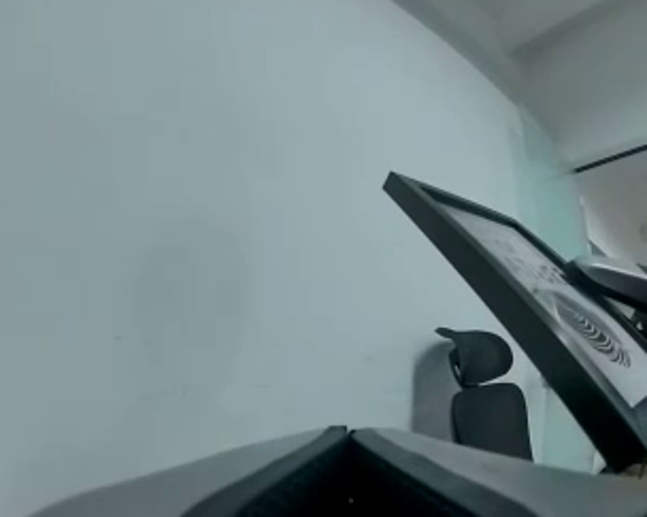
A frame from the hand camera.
the spot at pixel [52, 315] or the spot at pixel [420, 169] in front: the spot at pixel [52, 315]
camera range to the spot at pixel [396, 360]: 828 mm
the spot at pixel [209, 47] distance to camera: 725 mm
